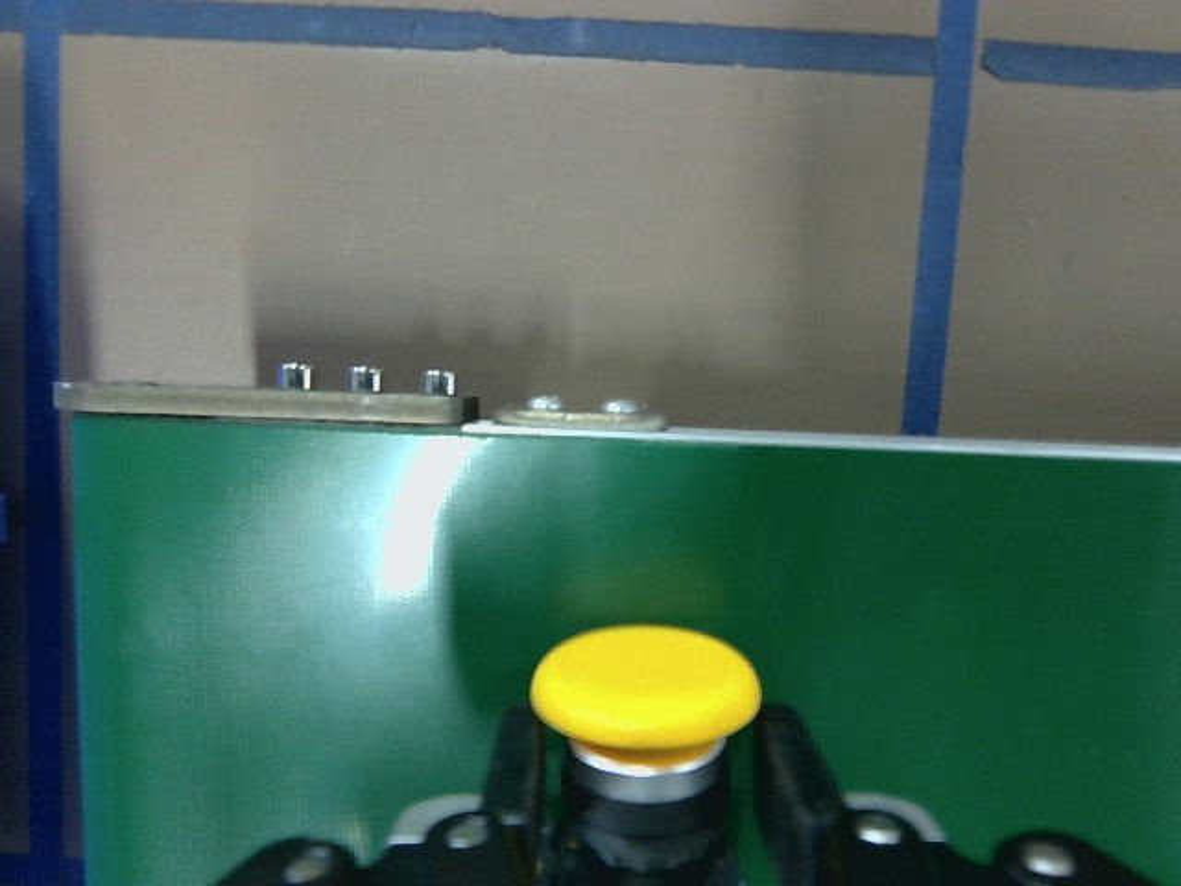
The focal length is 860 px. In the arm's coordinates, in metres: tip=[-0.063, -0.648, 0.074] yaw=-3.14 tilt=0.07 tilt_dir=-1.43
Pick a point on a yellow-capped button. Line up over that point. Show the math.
Yellow-capped button: at (644, 678)
Spot straight below the gripper: (661, 753)
Gap right in the image ≈ -0.003 m
Gap up in the image ≈ 0.018 m
Image right, in the arm's axes = (cos(yaw), sin(yaw)) = (cos(-3.14), sin(-3.14)) = (-1.000, -0.002)
Image up, in the arm's axes = (-sin(yaw), cos(yaw)) = (0.002, -1.000)
Move = gap right * image right + gap up * image up = -0.003 * (-1.000, -0.002) + 0.018 * (0.002, -1.000) = (0.003, -0.018) m
Target = tip + move = (-0.063, -0.648) + (0.003, -0.018) = (-0.060, -0.666) m
Length of the move = sqrt(0.003^2 + (-0.018)^2) = 0.018 m
Already lined up (within 0.02 m)? 0.018 < 0.02, so yes
